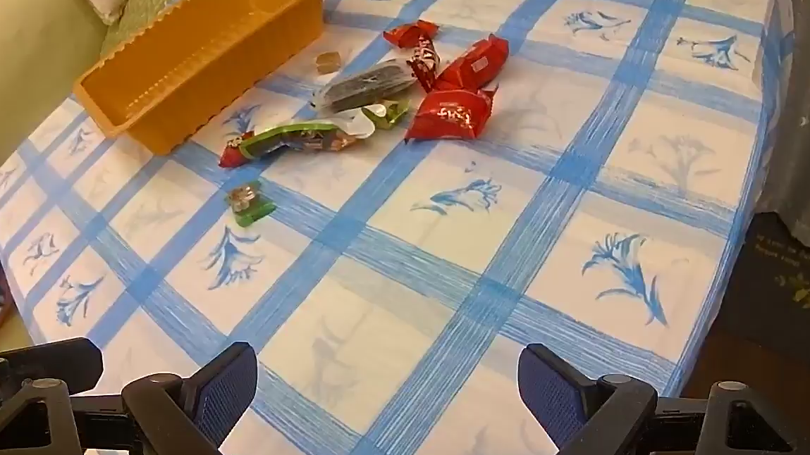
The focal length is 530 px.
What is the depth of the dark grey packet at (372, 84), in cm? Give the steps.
Real span ≈ 8.5 cm
Edge pixels: (312, 106), (412, 70)
Apparent span = √((412 - 312)² + (106 - 70)²) = 106 px
Distance from the camera = focal length × real span / apparent span = 530 × 8.5 / 106 = 42.5 cm
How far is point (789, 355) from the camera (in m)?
0.823
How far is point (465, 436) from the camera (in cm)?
24.3
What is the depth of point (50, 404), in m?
0.072
